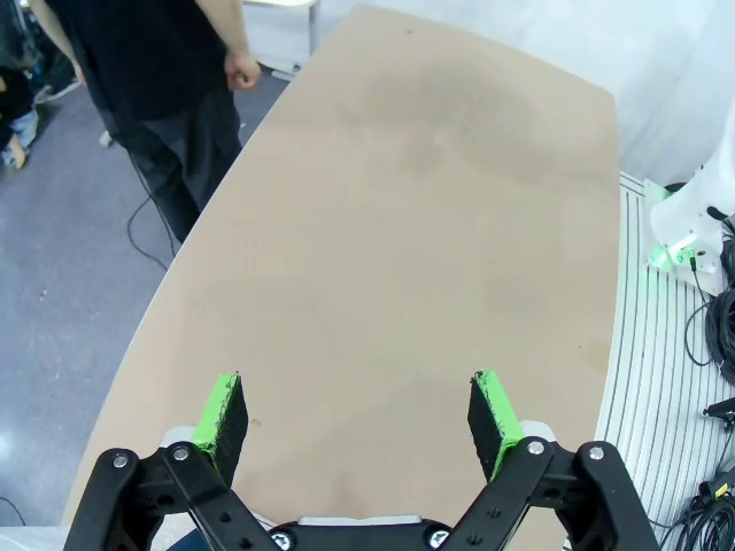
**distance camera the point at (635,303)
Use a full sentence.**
The distance between the lens and the point at (635,303) is 67.1 cm.

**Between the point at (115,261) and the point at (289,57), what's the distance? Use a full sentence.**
The distance from the point at (115,261) to the point at (289,57) is 107.2 cm.

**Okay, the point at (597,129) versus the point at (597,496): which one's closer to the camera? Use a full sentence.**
Looking at the point at (597,129) and the point at (597,496), what sits nearer the lens is the point at (597,496).

